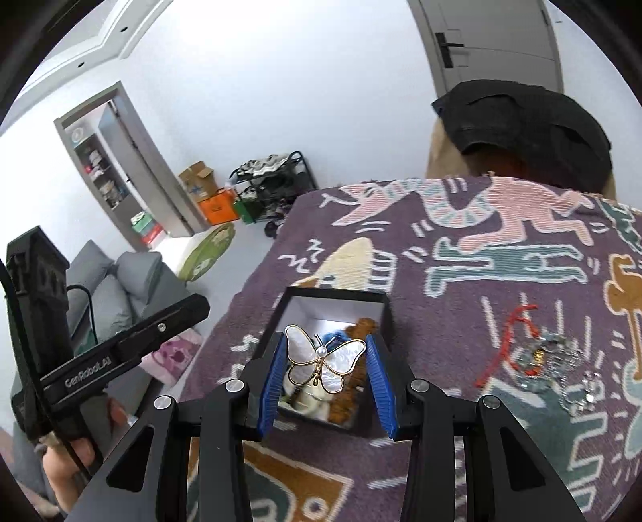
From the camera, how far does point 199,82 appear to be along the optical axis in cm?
133.4

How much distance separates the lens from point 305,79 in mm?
1223

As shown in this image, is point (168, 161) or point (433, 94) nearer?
point (433, 94)

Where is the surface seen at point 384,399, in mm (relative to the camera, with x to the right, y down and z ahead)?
(21, 43, 77)

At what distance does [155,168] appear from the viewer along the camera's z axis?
6.414 feet

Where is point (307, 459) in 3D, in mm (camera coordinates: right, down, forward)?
(-15, 162, 176)

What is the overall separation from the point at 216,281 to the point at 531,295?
6.179ft

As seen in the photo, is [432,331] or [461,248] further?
[461,248]

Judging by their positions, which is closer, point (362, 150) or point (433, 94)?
point (433, 94)

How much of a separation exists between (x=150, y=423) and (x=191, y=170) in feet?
8.52

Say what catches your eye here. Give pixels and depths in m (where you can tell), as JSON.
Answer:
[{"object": "red cord", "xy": [510, 333]}, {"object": "pearl-white butterfly brooch", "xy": [323, 363]}, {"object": "box", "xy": [333, 295], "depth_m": 0.232}, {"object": "grey sofa", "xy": [108, 289]}]

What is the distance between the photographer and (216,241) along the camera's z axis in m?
2.20

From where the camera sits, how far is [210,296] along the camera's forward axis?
1649mm

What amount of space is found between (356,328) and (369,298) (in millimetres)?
28

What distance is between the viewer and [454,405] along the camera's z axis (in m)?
0.07

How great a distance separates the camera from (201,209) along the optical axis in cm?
233.3

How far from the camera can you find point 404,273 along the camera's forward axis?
0.929ft

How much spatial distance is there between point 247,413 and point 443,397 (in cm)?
6.3
